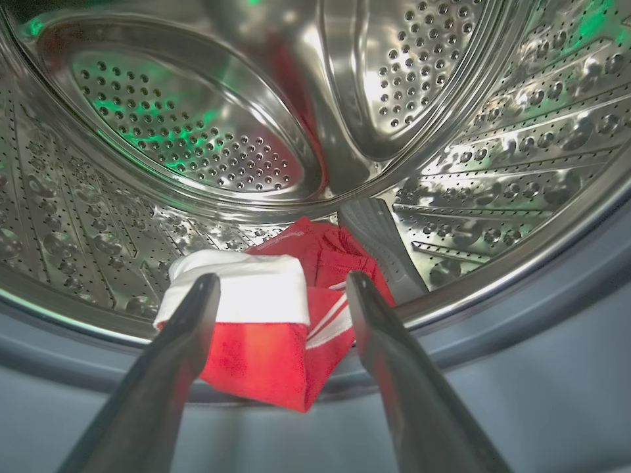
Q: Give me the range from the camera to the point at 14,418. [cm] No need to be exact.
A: 12 cm
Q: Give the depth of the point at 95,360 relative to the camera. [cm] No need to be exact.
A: 15 cm
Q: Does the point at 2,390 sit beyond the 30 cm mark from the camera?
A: no
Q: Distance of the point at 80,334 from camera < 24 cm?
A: yes
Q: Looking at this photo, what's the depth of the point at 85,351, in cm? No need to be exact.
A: 15 cm
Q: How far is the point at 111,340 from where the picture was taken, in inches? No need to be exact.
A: 6 in
